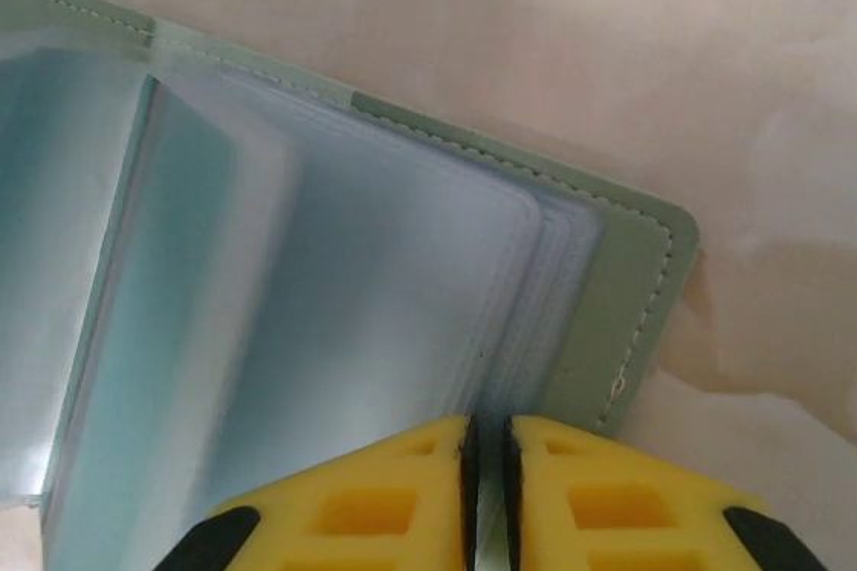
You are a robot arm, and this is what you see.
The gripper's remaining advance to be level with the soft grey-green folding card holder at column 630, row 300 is 6 millimetres.
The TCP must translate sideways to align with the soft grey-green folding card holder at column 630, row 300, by 20 millimetres right.
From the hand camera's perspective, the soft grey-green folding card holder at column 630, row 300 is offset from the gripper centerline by 23 millimetres up.
